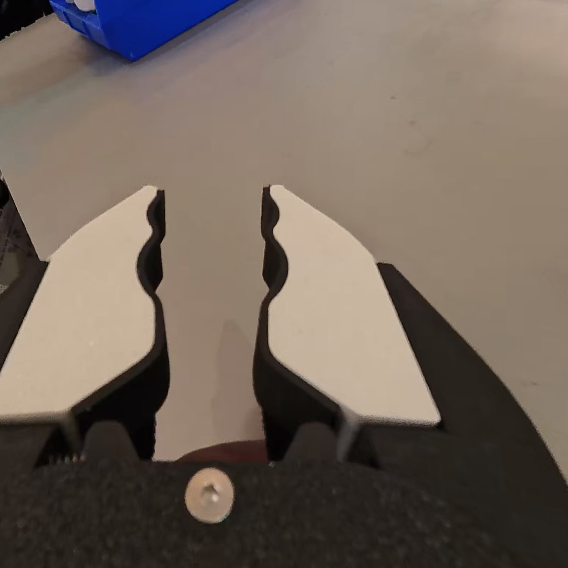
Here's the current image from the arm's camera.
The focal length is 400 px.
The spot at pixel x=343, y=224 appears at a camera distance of 23.1 cm.
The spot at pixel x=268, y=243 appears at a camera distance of 10.2 cm.
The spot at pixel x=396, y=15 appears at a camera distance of 34.7 cm.
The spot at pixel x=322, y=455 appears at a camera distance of 6.3 cm.
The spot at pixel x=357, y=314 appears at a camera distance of 8.6 cm.
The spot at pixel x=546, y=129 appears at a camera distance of 24.5 cm.
